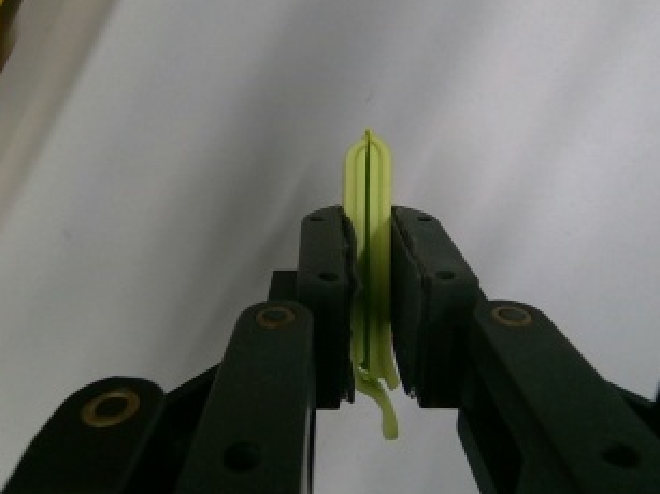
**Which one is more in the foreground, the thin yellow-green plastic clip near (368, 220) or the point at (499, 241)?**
The thin yellow-green plastic clip near (368, 220), by the look of it.

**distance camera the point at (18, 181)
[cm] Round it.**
16 cm, roughly.

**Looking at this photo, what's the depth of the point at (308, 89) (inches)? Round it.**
It's roughly 6 in from the lens.

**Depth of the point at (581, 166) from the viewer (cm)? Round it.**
14 cm or so.

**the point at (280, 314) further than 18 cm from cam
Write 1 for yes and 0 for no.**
0

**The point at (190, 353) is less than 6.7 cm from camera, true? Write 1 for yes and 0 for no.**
0

